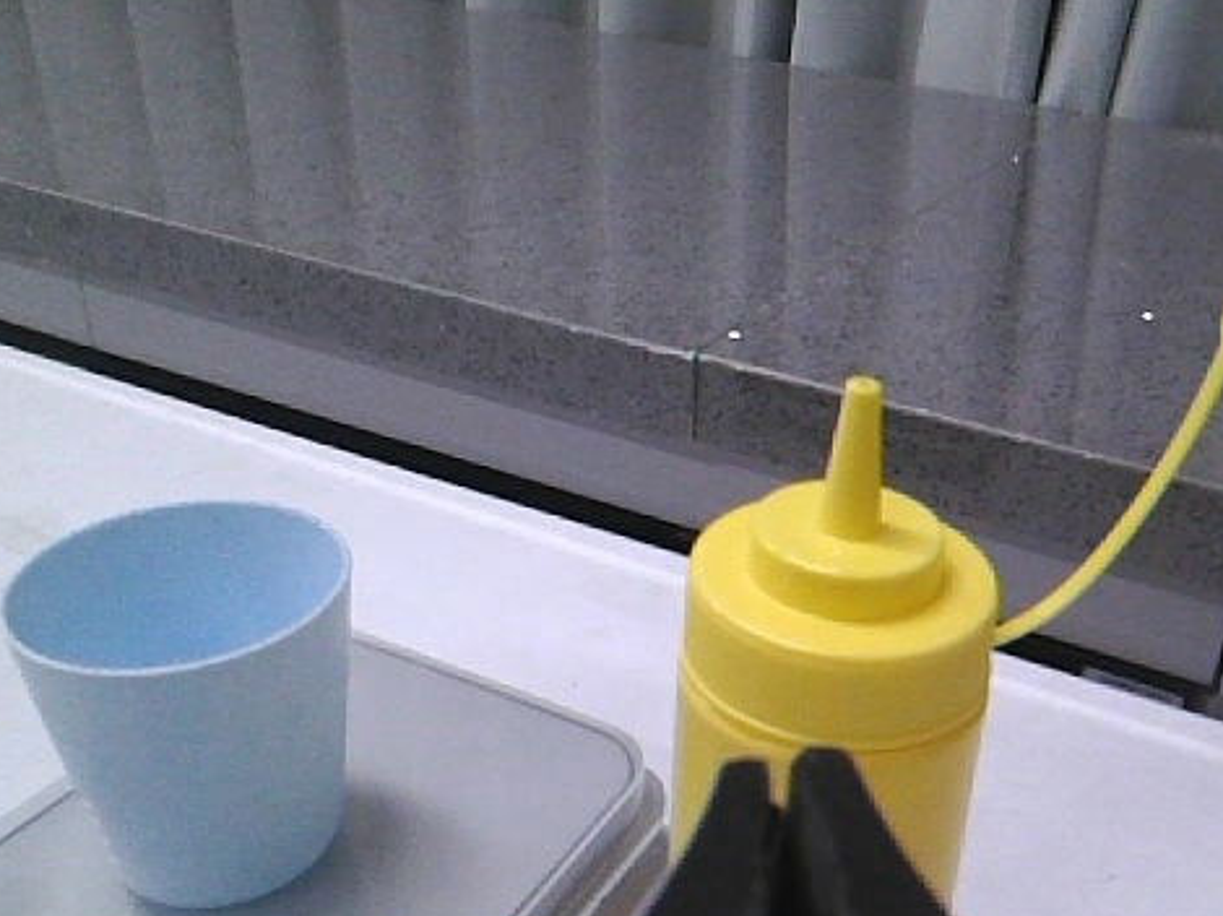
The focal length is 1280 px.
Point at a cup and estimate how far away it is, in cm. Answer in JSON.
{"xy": [186, 688], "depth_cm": 27.9}
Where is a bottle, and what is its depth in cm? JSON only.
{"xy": [836, 654], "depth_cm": 22.6}
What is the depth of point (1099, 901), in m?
0.405
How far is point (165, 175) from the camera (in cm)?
67.3
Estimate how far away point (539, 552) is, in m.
0.563
